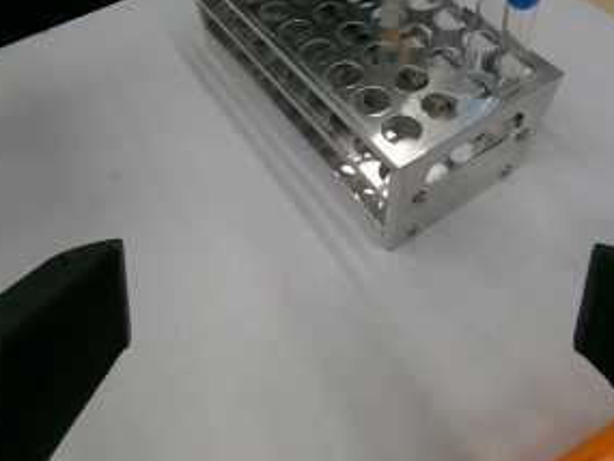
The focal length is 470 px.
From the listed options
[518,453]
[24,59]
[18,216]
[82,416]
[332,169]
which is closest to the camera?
[518,453]

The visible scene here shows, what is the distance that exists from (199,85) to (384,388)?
254mm

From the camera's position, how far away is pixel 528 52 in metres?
0.230

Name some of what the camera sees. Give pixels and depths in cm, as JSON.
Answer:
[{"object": "metal rack", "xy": [365, 80], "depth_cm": 23.0}]

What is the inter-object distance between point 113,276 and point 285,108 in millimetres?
234

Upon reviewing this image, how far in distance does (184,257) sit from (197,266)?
10 millimetres

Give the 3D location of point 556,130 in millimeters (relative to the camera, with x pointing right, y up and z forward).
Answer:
(159, 64, 297)

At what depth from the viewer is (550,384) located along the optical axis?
8.72 inches

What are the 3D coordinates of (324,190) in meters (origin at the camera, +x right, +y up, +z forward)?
(0.011, 0.025, 0.291)

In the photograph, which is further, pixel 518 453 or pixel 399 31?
pixel 399 31

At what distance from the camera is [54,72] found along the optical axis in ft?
1.232

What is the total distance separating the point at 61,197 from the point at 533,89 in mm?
288

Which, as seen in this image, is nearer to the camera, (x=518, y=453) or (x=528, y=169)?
(x=518, y=453)

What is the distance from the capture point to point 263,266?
268 millimetres

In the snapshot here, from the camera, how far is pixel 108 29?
0.398 meters

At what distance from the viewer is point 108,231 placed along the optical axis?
0.954ft

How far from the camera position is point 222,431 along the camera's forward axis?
225mm

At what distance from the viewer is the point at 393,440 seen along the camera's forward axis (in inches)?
8.51
